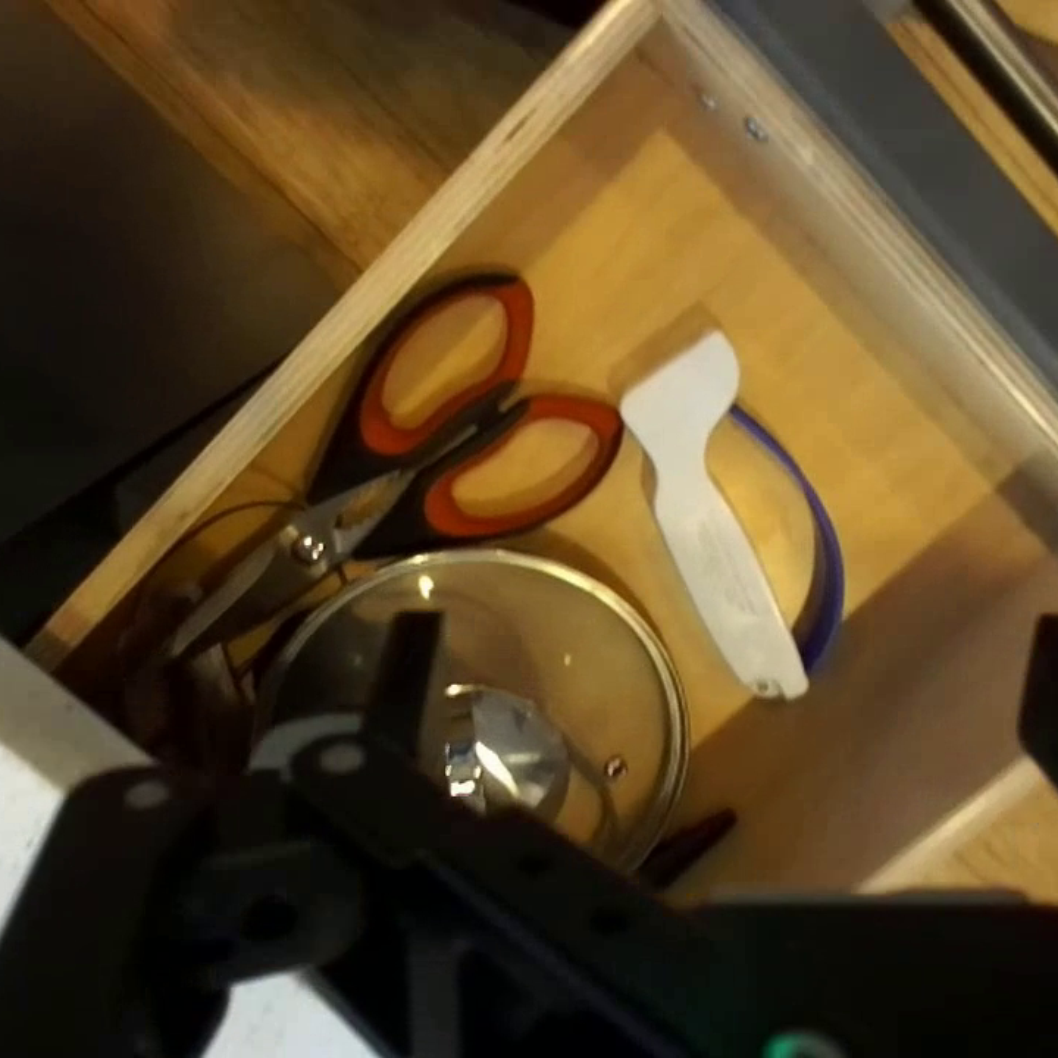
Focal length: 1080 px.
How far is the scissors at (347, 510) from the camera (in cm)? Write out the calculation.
Physical size ≈ 17.1 cm
Opposite edges: (166, 642), (516, 389)
Size in pixels = √((516 - 166)² + (642 - 389)²) = 432 px
Distance = focal length × physical size / size in pixels = 1080 × 17.1 / 432 = 42.8 cm
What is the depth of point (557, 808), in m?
0.430
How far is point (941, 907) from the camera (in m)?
0.095
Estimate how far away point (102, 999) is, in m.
0.081
